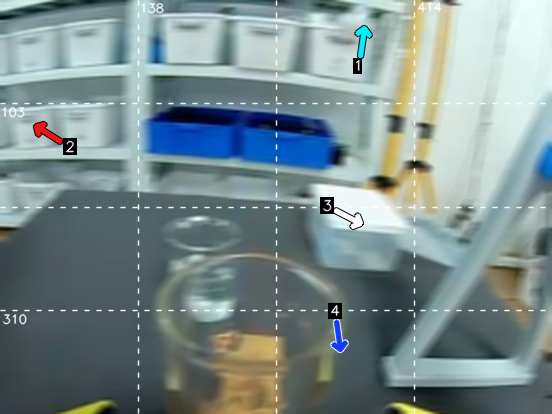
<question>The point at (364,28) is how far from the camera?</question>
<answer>1.42 m.</answer>
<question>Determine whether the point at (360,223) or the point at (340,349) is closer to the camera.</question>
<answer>The point at (340,349).</answer>
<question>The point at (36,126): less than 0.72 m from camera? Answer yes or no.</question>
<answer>No.</answer>
